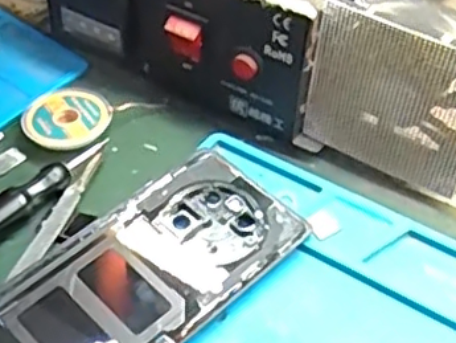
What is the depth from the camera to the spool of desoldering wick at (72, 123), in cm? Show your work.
Edges: (20, 120), (112, 119)
Physical size across the view ≈ 4.8 cm
Apparent size = √((112 − 20)² + (120 − 119)²) = 92 px
Focal length ≈ 750 px
Distance = focal length × physical size ÷ apparent size = 750 × 4.8 ÷ 92 = 39.1 cm
